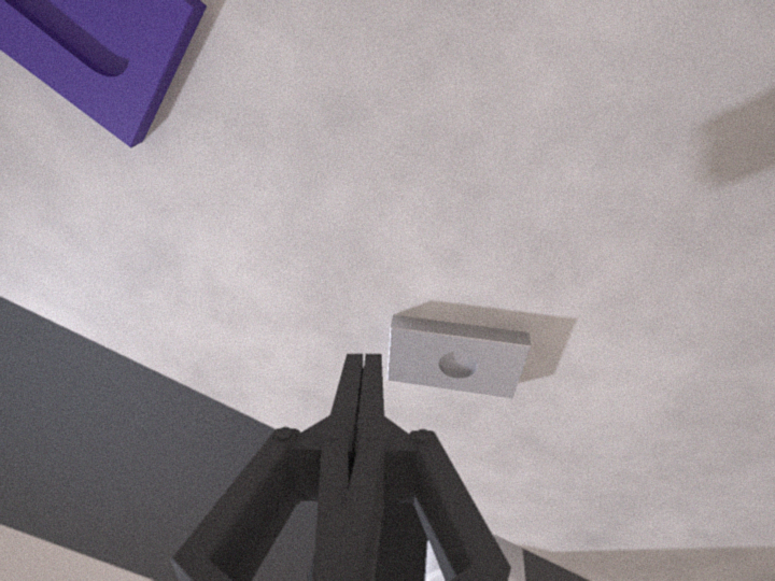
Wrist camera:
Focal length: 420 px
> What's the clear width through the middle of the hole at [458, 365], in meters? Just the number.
0.021
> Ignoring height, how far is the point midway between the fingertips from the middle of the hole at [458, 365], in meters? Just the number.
0.055
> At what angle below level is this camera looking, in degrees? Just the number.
52
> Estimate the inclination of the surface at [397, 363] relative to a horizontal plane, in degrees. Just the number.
0
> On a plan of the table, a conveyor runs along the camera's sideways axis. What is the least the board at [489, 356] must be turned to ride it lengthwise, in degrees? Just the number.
3
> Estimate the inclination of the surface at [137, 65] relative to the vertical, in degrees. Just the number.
90
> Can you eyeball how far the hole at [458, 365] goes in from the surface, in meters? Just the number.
0.004
